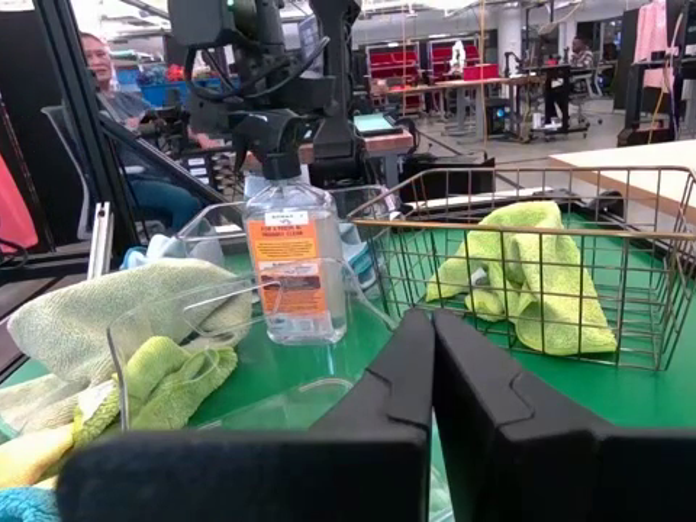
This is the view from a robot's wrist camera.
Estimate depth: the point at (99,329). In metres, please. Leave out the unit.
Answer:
0.358
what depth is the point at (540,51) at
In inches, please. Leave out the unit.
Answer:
184.7
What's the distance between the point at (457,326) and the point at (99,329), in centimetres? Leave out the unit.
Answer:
33.8
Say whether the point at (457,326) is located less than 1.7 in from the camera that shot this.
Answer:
no
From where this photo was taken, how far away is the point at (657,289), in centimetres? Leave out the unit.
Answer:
47.0
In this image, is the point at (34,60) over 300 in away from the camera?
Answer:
no
